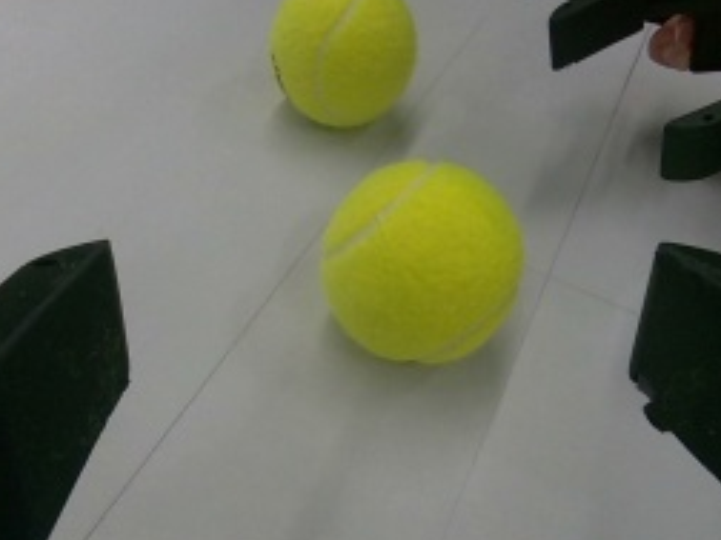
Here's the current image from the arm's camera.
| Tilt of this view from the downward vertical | 43 degrees |
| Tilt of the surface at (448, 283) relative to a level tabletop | 50 degrees |
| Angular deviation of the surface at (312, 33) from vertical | 34 degrees |
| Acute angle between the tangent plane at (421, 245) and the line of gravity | 57 degrees |
